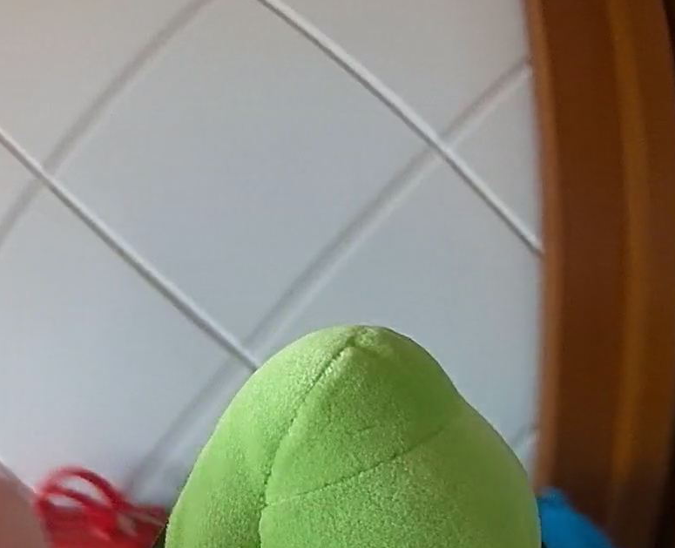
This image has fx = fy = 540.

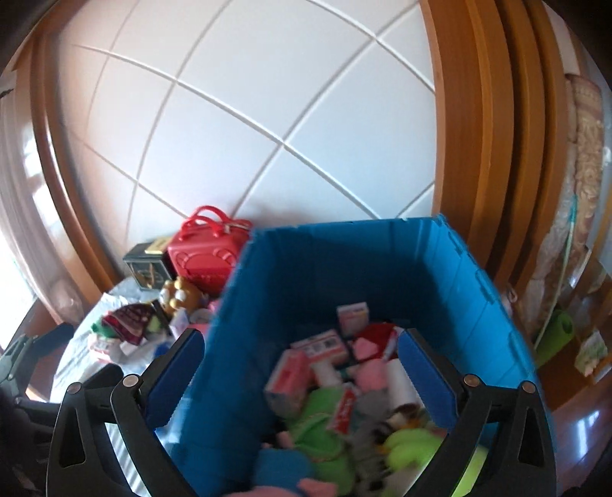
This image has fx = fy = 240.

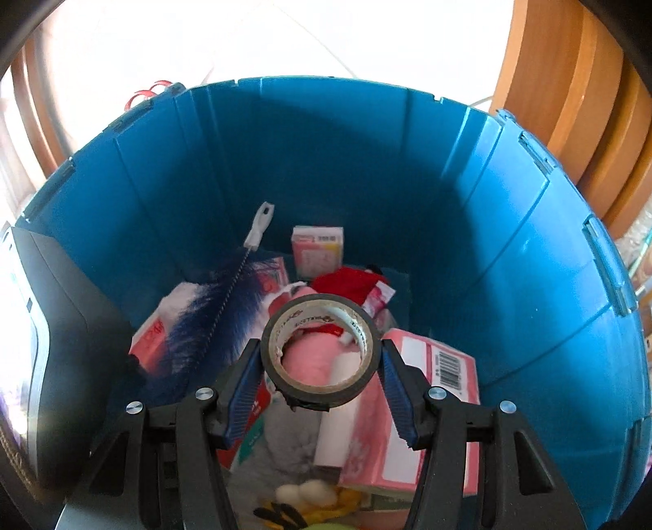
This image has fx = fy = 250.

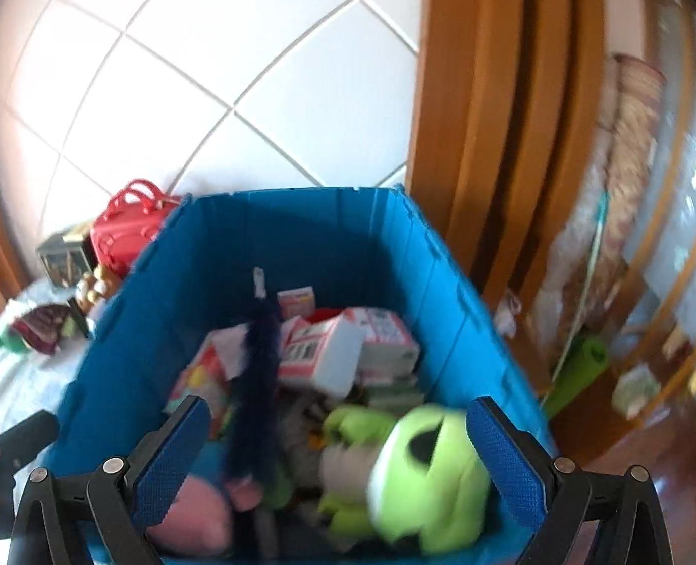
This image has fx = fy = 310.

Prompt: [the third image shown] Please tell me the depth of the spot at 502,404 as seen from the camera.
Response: Around 6.3 cm

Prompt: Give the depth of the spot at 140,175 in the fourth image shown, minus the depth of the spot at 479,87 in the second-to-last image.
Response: 34.1 cm

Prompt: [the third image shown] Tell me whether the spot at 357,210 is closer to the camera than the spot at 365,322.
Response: No

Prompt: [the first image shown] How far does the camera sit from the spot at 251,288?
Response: Around 76.1 cm

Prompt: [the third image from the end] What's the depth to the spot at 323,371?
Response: Around 45.9 cm

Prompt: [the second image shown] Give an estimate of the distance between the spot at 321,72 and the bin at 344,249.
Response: Around 47.1 cm

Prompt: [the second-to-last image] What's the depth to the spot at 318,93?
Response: Around 22.8 cm

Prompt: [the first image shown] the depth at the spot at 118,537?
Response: Around 61.9 cm

